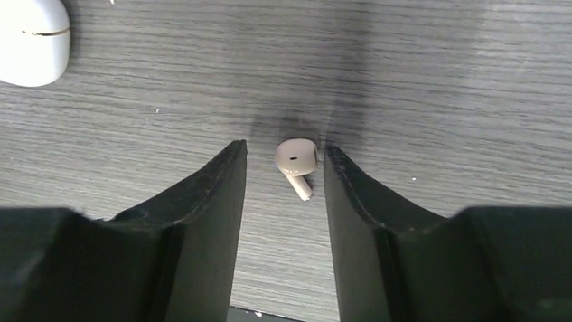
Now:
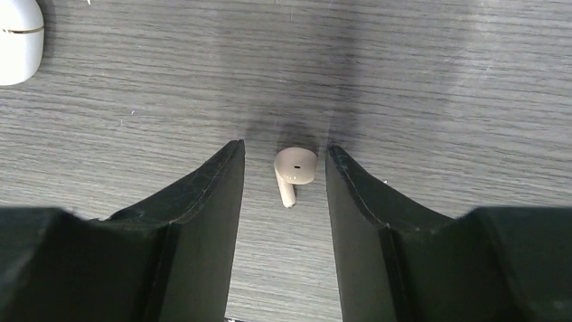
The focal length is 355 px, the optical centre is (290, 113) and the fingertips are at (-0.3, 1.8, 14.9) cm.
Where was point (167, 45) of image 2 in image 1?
[190, 43]
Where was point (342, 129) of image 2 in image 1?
[369, 126]
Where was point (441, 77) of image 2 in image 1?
[474, 71]
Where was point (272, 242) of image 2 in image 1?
[298, 238]
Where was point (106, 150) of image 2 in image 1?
[133, 147]
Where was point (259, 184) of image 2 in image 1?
[284, 180]
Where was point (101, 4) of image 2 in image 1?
[124, 3]
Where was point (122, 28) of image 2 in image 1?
[145, 27]
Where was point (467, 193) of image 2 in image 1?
[500, 190]
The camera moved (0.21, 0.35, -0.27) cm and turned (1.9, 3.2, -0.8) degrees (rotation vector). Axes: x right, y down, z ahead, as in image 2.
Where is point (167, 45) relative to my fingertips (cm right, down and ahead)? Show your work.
In image 1: (190, 43)
Lens distortion: small
Without the rotation = (190, 43) rotated by (-1.9, -3.2, 0.8) degrees = (170, 53)
Parallax in y = 53 - 45 = 8 px, too small to triangulate
Depth by eye: about 14.4 cm
Right of the camera = (x - centre x) * depth / focal length = (167 - 290) * 14.4 / 355 = -5.0 cm
Down from the camera = (y - centre y) * depth / focal length = (45 - 113) * 14.4 / 355 = -2.8 cm
From the fingertips = (right, down, depth) - fingertips = (-5.0, -2.8, 14.4) - (-0.3, 1.8, 14.9) = (-4.7, -4.6, -0.5) cm
Is that point where the fingertips would close? no
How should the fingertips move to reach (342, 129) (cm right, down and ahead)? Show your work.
In image 1: (369, 126)
Lens distortion: small, but the parallax is too slight for a reliable depth
Depth by eye: about 14.6 cm
Right of the camera = (x - centre x) * depth / focal length = (342 - 290) * 14.6 / 355 = 2.1 cm
Down from the camera = (y - centre y) * depth / focal length = (129 - 113) * 14.6 / 355 = 0.7 cm
From the fingertips = (right, down, depth) - fingertips = (2.1, 0.7, 14.6) - (-0.3, 1.8, 14.9) = (2.4, -1.1, -0.3) cm
Is that point where the fingertips would close? maybe
